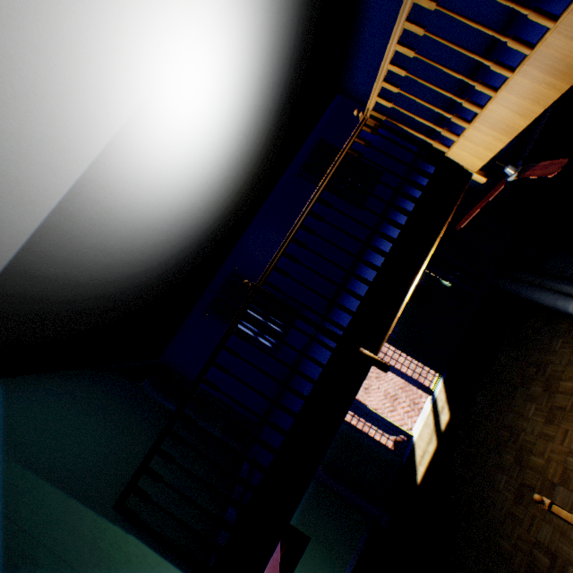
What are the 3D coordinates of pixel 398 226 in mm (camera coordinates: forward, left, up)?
(3195, -1253, 664)

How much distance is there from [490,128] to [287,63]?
4.24 m

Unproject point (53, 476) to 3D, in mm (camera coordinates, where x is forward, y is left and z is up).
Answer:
(2574, 2096, -1709)

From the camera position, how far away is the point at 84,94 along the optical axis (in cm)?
255

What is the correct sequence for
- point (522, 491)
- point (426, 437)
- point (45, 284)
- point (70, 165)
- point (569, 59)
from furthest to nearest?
point (426, 437) → point (522, 491) → point (45, 284) → point (70, 165) → point (569, 59)

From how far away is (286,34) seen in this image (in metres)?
4.88

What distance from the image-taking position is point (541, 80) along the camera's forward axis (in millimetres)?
2270

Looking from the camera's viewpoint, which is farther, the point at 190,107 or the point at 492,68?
the point at 190,107

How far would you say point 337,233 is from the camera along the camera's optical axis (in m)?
8.38

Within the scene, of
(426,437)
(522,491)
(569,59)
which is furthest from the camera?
(426,437)

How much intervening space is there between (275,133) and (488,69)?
405 centimetres

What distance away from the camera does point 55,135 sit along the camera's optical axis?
8.25 feet

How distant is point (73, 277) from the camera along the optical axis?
140 inches

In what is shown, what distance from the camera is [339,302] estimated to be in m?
6.19

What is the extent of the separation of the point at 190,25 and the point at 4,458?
15.1 ft

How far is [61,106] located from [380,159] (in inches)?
331

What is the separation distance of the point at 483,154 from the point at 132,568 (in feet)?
16.3

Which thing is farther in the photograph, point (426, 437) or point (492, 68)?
point (426, 437)

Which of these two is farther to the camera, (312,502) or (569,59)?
(312,502)

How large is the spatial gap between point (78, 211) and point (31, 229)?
48 centimetres

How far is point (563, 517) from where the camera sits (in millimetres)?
2393

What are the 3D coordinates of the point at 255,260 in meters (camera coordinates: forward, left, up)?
(8.20, 0.88, 0.76)

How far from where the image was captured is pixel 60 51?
2.23m
